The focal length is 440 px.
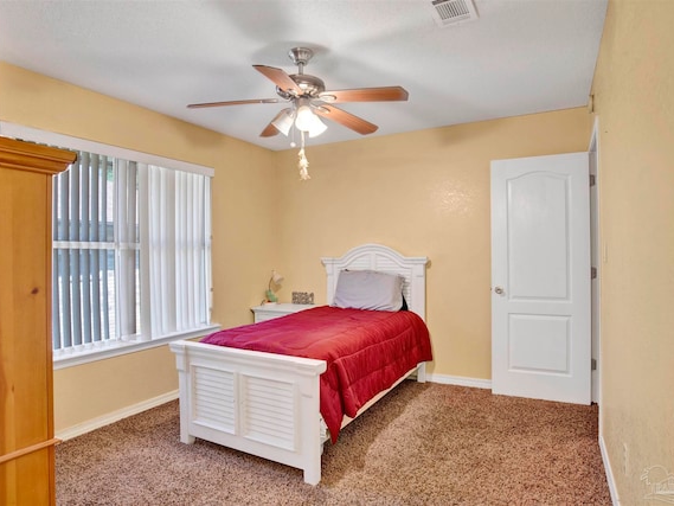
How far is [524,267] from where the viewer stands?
3682 mm

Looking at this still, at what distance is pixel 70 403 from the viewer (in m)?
2.93

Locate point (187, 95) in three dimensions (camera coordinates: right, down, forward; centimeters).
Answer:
(-112, -118, 324)

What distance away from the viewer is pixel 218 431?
2640mm

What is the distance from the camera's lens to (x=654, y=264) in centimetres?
128

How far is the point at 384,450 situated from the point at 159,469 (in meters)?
1.32

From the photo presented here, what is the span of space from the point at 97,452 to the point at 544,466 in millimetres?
2675

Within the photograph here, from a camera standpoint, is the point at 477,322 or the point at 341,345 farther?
the point at 477,322

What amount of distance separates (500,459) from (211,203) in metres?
3.15

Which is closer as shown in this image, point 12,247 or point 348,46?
point 12,247

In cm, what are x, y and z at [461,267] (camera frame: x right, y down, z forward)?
(116, 13, 409)

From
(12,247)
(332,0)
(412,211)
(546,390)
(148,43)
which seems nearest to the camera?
(12,247)

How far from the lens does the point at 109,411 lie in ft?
10.4

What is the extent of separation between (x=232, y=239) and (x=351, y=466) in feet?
8.54

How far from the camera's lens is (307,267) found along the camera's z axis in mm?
4924

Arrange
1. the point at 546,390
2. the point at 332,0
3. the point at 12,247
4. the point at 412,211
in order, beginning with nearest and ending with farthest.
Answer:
the point at 12,247 < the point at 332,0 < the point at 546,390 < the point at 412,211

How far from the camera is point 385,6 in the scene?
2140mm

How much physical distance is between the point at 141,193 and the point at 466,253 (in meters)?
2.87

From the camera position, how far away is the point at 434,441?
283cm

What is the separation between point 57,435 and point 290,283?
2.66 meters

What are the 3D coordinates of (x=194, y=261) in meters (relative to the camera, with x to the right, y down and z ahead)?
(-1.31, 0.08, 3.98)

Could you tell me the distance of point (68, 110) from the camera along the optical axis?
297cm

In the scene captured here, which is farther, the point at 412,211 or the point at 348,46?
the point at 412,211
